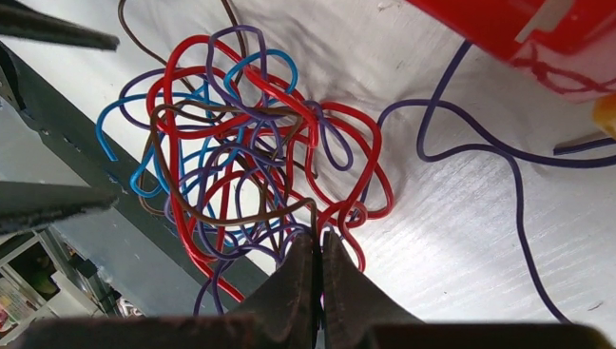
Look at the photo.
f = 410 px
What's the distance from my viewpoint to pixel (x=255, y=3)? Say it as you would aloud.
six inches
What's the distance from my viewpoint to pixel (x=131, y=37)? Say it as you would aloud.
eight inches
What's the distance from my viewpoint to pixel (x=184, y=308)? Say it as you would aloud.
twenty inches
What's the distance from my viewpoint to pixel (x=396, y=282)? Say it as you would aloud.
eight inches
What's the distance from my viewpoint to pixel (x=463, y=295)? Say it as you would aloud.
seven inches
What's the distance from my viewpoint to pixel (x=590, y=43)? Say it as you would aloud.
two inches
